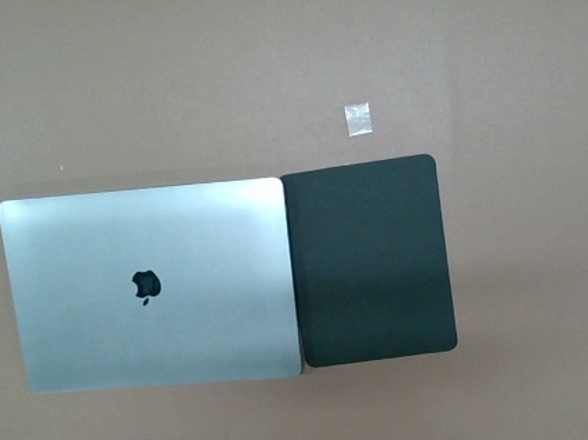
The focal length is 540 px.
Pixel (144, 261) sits 56.5 centimeters from the camera.
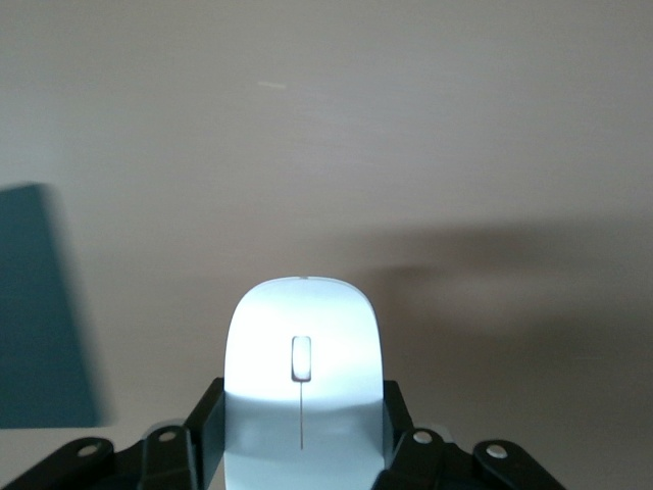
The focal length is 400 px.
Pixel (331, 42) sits 23.8 centimeters from the camera.
